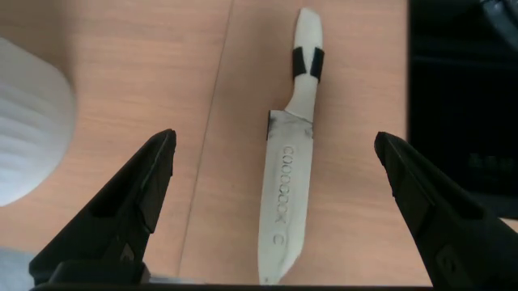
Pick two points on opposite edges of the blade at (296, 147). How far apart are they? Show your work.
Physical size ≈ 4.5 cm
Opposite edges: (267, 144), (312, 149)
Size in the image = √((312 - 267)² + (149 - 144)²) = 45 px
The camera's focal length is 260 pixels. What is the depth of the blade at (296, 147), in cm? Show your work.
Depth = focal length × physical size / size in the image = 260 × 4.5 / 45 = 26.0 cm
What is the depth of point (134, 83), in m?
0.304
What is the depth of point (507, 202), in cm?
24.7
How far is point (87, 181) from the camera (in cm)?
27.7
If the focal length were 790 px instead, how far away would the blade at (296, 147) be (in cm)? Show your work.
Depth = focal length × physical size / size in the image = 790 × 4.5 / 45 = 79.0 cm
